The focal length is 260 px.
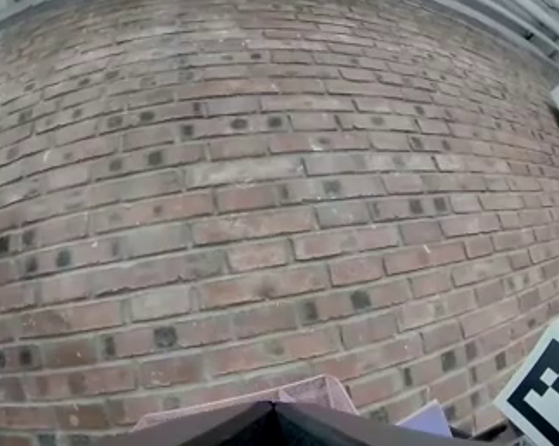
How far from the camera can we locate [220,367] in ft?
1.275

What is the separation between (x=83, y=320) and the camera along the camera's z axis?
378 millimetres

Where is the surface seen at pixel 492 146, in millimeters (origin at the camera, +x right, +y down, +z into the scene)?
(695, -282, 729)

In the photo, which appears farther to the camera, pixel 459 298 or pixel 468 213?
pixel 468 213

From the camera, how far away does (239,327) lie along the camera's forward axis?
419 mm

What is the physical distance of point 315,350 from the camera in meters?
0.423

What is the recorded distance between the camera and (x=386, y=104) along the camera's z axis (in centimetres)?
67.9

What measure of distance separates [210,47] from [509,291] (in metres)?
1.031

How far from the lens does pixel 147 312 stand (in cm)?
40.3

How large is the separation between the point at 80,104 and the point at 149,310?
538mm

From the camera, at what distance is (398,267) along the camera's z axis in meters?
0.508

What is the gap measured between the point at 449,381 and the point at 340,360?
0.890 ft

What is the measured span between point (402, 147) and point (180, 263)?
58.2 centimetres

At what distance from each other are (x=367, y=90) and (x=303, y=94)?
0.193 meters

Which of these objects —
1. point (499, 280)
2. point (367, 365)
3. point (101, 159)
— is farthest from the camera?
point (499, 280)

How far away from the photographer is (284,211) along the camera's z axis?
0.510 metres

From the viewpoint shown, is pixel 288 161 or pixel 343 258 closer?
pixel 343 258

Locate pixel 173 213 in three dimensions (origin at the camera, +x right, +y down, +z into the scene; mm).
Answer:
(-197, -22, 475)

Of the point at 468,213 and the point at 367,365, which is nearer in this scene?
the point at 367,365

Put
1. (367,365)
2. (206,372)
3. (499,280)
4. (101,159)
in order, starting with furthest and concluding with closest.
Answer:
1. (499,280)
2. (101,159)
3. (367,365)
4. (206,372)

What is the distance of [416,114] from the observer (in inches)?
27.17

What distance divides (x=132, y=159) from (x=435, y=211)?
68.3cm

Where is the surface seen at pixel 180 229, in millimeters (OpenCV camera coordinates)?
(-181, 8, 467)
